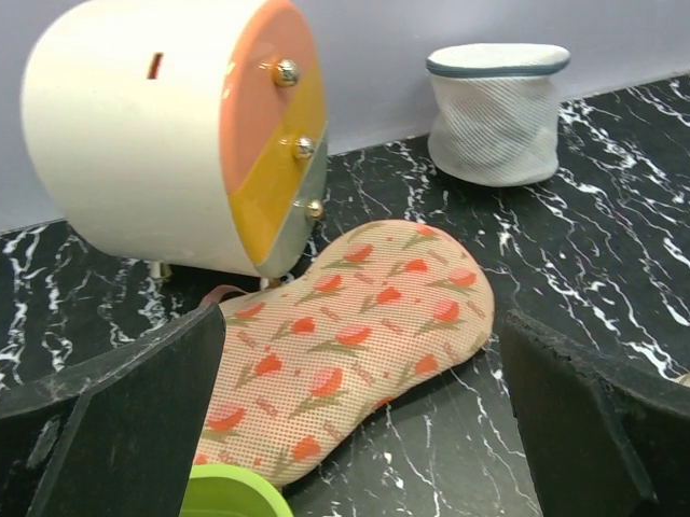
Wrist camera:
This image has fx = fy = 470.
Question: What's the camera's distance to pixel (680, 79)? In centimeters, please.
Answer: 69.6

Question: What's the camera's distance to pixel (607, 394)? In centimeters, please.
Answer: 8.1

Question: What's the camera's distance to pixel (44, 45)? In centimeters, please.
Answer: 35.6

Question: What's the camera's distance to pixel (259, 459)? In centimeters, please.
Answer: 34.1

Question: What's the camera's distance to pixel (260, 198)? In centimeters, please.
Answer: 37.6

